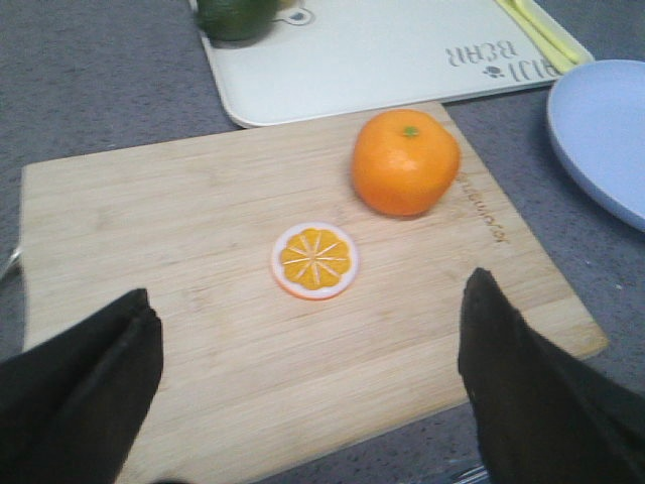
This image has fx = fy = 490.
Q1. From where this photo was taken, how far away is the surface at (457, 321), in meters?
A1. 0.306 m.

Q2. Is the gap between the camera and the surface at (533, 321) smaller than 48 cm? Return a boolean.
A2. True

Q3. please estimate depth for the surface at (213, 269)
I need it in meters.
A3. 0.309 m.

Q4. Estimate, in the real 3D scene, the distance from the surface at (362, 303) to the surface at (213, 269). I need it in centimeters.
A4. 9.5 cm.

